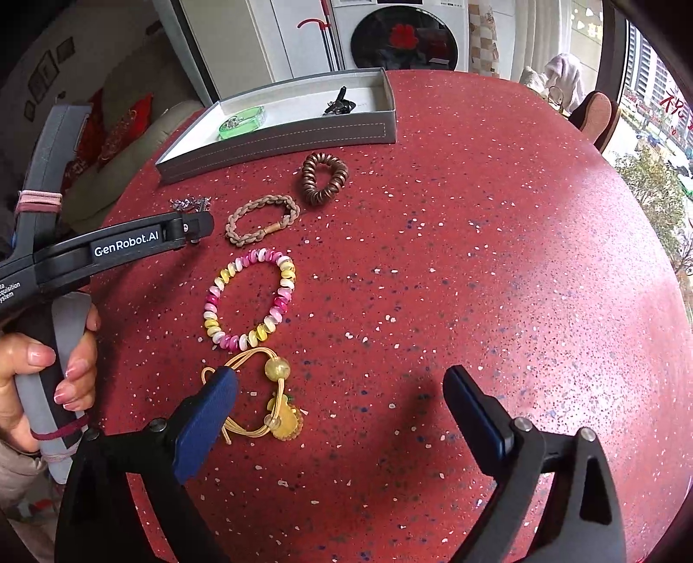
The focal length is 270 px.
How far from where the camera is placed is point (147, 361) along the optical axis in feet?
0.517

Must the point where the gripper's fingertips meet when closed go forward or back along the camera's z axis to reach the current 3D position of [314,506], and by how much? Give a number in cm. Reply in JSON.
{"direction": "back", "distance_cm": 2.7}

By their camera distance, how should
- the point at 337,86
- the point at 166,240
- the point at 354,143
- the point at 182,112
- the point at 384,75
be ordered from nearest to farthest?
1. the point at 166,240
2. the point at 354,143
3. the point at 384,75
4. the point at 337,86
5. the point at 182,112

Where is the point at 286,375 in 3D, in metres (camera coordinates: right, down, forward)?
(-0.027, 0.041, 0.132)

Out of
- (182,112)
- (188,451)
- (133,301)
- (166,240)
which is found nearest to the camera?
(188,451)

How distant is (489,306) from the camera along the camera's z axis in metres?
0.137

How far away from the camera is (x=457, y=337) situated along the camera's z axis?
13.3 centimetres

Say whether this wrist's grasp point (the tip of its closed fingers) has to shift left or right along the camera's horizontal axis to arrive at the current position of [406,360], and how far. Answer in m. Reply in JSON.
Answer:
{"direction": "right", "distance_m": 0.034}

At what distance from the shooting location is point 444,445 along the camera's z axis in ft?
0.354

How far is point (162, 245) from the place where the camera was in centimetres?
11.9

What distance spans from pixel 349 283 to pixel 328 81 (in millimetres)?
372

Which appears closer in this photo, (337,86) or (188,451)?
(188,451)

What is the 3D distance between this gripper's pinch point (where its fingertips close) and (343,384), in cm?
0.9

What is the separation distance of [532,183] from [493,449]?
23.0cm

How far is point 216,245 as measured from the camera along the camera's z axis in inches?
7.81

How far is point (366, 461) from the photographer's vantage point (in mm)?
111

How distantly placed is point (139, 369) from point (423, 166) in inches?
11.28

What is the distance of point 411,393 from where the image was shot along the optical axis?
124 mm

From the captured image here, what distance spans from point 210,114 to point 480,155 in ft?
1.365

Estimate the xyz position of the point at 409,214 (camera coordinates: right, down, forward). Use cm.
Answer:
(5.0, -5.8, 18.0)

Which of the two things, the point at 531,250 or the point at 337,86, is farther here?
the point at 337,86

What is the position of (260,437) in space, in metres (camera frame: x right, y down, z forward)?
(-0.042, 0.075, 0.124)

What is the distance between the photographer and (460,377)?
9.4 cm

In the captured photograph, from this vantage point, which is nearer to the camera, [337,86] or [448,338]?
[448,338]

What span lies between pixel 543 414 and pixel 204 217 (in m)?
0.244

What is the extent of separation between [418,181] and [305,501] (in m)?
0.231

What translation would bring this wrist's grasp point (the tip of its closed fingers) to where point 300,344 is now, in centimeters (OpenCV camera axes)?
(-2.3, -0.9, 1.7)
